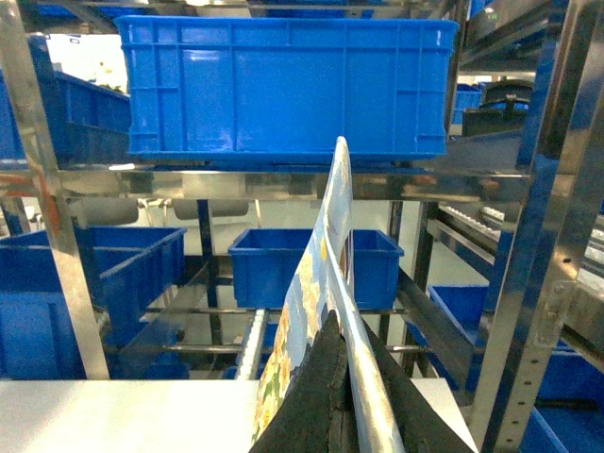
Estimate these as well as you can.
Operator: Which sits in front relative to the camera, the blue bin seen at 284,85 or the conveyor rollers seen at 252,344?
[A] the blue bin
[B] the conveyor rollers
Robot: A
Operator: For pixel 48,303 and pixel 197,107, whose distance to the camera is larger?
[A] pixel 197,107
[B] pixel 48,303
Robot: B
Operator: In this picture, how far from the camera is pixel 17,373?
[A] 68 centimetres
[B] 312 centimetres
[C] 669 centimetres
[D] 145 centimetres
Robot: A
